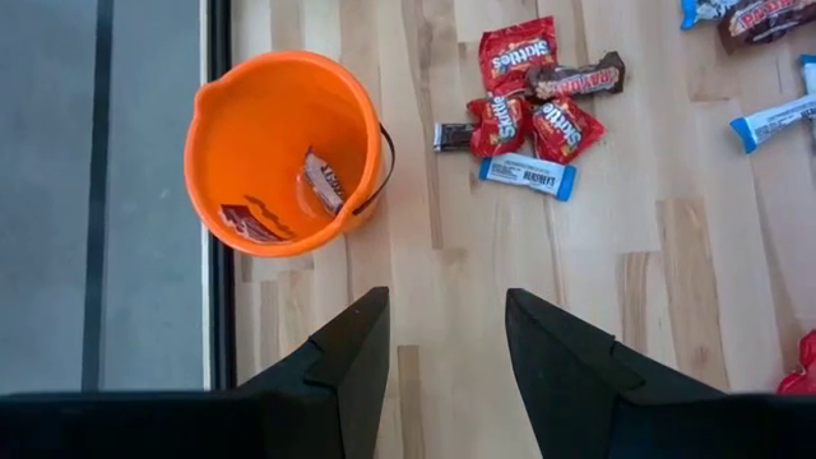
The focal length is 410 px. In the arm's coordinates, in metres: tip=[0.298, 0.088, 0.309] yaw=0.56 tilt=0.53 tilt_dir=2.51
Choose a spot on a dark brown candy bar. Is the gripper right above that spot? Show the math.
Dark brown candy bar: at (451, 133)
Going straight down, the gripper lands at: (489, 296)
Error right in the picture ≈ -0.034 m
Error up in the picture ≈ 0.169 m
Picture right, in the arm's axes = (cos(yaw), sin(yaw)) = (cos(0.56), sin(0.56)) = (0.847, 0.531)
Picture up, in the arm's axes = (-sin(yaw), cos(yaw)) = (-0.531, 0.847)
Move = error right * picture right + error up * picture up = -0.034 * (0.847, 0.531) + 0.169 * (-0.531, 0.847) = (-0.119, 0.125) m
Target = tip + move = (0.298, 0.088) + (-0.119, 0.125) = (0.179, 0.213) m
Length of the move = sqrt((-0.119)^2 + 0.125^2) = 0.173 m
Lined up (within 0.02 m)? 0.173 >= 0.02, so no
